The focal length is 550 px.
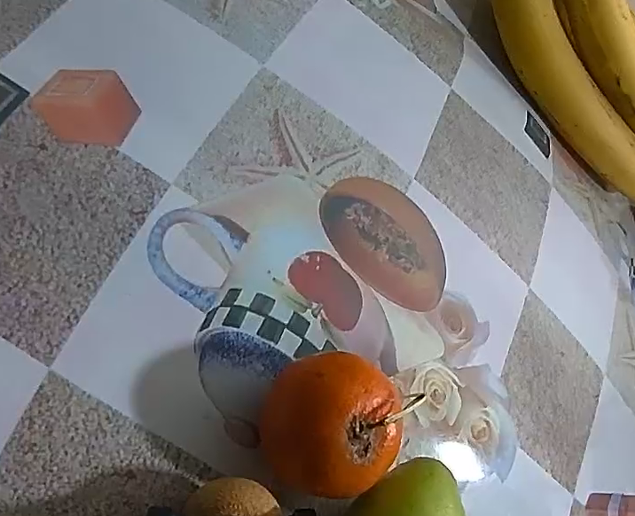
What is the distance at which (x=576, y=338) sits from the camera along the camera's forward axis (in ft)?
0.751

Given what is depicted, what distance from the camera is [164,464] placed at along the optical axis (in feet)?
0.412

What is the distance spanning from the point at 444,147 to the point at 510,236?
0.149ft

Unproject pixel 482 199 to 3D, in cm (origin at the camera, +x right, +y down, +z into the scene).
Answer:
(6.9, -2.6, 22.0)

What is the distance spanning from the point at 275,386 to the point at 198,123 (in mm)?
84

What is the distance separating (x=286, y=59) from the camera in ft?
0.625

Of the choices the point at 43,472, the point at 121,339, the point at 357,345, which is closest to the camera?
the point at 43,472

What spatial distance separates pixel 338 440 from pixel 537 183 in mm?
180

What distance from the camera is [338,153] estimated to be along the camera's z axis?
0.187 metres

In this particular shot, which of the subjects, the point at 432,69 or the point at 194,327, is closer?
the point at 194,327

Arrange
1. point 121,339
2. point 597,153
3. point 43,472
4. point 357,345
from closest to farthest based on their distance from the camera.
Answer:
1. point 43,472
2. point 121,339
3. point 357,345
4. point 597,153

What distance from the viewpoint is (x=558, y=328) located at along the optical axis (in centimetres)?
22.3

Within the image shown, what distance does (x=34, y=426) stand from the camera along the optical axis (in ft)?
0.369

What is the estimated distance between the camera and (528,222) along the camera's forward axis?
0.232 m

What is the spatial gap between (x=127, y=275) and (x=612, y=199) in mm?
284

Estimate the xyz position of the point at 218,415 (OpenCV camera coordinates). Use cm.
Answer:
(-2.6, 4.1, 13.7)

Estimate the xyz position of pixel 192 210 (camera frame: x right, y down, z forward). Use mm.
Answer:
(-35, -14, 153)

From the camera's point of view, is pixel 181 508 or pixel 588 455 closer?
pixel 181 508

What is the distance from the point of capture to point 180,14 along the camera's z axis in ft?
0.573

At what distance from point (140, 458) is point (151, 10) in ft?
0.477

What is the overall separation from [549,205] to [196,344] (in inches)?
7.33

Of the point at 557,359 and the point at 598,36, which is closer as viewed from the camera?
the point at 557,359

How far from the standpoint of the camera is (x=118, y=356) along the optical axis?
12.9cm
